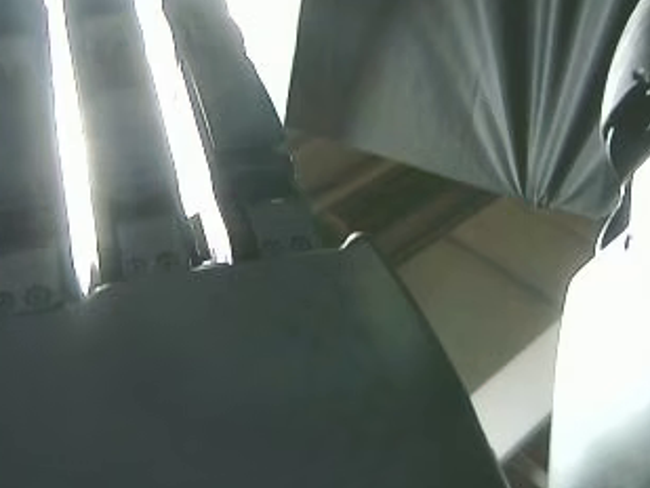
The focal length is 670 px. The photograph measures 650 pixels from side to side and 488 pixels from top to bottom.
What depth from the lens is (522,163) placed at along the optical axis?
2.709 feet

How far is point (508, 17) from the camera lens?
73.4cm

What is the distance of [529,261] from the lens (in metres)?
1.991

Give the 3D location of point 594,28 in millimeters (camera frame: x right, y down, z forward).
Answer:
(280, -224, 687)

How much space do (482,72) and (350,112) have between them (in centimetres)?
20.7

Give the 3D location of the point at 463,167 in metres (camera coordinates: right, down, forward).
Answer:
(0.179, -0.101, 0.875)

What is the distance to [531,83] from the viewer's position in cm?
76.1

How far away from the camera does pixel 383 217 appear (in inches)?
78.78

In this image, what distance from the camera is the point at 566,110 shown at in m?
0.755

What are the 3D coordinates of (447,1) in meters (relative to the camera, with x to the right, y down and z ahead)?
(0.142, -0.283, 0.760)

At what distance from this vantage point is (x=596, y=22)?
682mm

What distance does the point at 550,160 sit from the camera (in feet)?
2.635

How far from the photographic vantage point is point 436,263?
1.984 m
